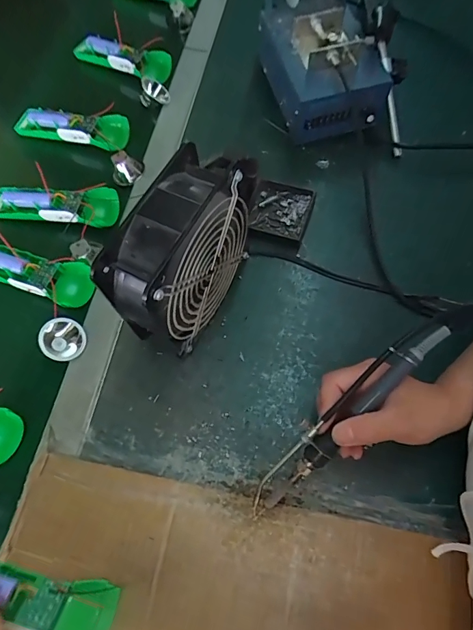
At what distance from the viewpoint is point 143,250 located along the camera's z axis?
30.1 centimetres

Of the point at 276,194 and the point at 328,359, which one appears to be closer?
the point at 328,359

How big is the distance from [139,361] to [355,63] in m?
0.367

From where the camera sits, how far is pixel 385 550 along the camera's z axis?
0.321 metres

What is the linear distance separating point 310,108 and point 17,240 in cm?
38.7

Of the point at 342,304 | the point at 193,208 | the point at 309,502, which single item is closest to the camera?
the point at 193,208

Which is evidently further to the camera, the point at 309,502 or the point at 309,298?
the point at 309,298

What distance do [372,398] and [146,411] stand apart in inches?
8.39

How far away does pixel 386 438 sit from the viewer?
296 millimetres

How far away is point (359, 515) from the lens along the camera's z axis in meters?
0.337

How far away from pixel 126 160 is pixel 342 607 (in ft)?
1.625

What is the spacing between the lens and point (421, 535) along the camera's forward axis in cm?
32.3

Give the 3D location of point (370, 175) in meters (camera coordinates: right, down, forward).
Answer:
(0.156, -0.163, 0.466)

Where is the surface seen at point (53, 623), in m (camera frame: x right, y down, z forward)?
(-0.133, 0.225, 0.292)

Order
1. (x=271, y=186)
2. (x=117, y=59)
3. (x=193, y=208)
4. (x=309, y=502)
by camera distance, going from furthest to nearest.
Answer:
(x=117, y=59) > (x=271, y=186) > (x=309, y=502) > (x=193, y=208)

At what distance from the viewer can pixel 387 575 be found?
1.031ft

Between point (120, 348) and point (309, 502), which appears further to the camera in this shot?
point (120, 348)

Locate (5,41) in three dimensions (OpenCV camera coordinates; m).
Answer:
(-0.344, -0.408, 0.596)

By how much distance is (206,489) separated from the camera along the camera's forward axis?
35.4 centimetres

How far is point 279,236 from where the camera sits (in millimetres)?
444

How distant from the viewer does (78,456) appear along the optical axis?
0.376 m

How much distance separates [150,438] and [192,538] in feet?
0.310

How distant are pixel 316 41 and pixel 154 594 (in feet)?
1.703
